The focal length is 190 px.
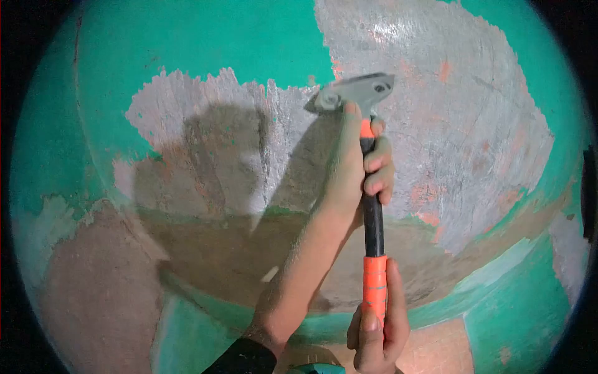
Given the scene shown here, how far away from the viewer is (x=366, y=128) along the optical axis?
0.593 ft

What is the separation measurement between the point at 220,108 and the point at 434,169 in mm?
357

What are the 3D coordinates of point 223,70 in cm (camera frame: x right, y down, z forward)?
(-10.4, -16.0, 19.4)

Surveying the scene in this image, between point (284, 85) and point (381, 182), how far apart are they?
0.165 meters

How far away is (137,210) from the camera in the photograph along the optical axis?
34.8cm

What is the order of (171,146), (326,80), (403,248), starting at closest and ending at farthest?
(326,80) → (171,146) → (403,248)

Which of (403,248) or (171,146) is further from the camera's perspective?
(403,248)

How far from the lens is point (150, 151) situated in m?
0.260

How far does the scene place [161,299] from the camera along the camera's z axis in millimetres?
494

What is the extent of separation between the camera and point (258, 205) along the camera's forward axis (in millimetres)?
340

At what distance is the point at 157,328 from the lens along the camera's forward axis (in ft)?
1.440

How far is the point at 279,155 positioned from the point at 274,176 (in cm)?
3.7

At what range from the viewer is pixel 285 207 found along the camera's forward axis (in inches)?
13.36

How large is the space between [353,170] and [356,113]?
62 millimetres

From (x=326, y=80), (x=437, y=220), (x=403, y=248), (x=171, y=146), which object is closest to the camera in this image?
(x=326, y=80)

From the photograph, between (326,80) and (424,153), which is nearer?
(326,80)

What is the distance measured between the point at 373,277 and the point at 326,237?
0.216 feet

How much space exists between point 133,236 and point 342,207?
60.3cm

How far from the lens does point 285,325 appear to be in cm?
24.8

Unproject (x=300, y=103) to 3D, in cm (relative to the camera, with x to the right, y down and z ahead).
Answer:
(-0.4, -11.7, 22.9)

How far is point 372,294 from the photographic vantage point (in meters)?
0.160

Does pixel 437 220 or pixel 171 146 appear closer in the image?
pixel 171 146

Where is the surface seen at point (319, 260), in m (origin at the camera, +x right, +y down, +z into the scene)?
(0.019, 0.078, 0.216)
